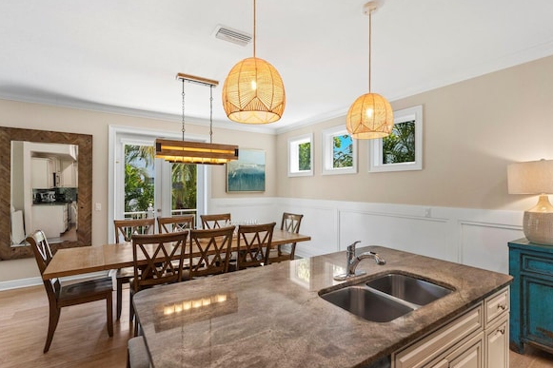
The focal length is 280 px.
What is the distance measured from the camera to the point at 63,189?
4147mm

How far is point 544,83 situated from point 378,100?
6.18 ft

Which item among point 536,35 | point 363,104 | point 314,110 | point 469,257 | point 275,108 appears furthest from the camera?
point 314,110

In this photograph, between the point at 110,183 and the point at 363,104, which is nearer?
the point at 363,104

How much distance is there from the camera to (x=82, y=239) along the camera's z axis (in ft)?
14.0

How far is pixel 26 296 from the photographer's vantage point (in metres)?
3.69

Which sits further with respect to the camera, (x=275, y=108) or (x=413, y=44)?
(x=413, y=44)

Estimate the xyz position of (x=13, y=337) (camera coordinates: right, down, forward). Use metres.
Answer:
(-2.49, 1.46, 2.73)

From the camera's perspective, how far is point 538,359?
2.26 meters

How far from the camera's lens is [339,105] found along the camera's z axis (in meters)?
4.36

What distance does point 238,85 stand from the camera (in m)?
1.49

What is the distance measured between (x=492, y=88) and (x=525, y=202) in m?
1.20

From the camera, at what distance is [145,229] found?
148 inches

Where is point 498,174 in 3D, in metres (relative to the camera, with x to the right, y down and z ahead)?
(2.27, -0.10, 2.78)

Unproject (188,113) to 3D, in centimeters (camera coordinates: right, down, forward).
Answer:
(-152, -122, 489)

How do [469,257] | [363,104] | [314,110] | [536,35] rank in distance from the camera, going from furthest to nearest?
1. [314,110]
2. [469,257]
3. [536,35]
4. [363,104]

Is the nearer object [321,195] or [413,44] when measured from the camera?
[413,44]

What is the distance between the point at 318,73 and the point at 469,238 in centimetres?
247

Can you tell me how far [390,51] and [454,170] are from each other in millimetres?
1542

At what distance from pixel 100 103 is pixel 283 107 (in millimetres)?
3924

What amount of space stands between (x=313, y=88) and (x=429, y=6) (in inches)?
70.6

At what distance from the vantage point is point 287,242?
3239 mm

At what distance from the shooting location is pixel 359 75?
10.5 ft
